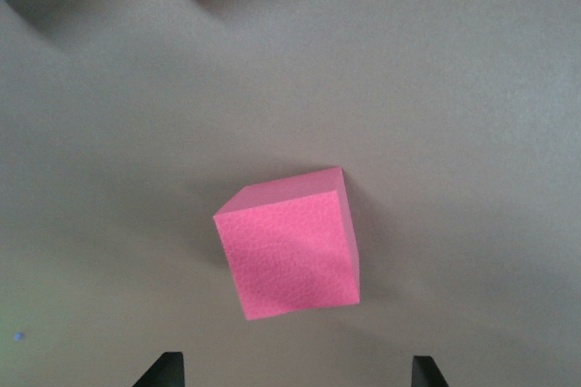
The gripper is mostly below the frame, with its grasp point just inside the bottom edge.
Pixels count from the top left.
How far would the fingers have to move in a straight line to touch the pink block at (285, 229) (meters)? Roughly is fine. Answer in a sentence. From the fingertips, the distance to the pink block at (285, 229) comes to 0.06 meters.
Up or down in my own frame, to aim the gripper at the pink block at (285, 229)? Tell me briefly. Shift up.
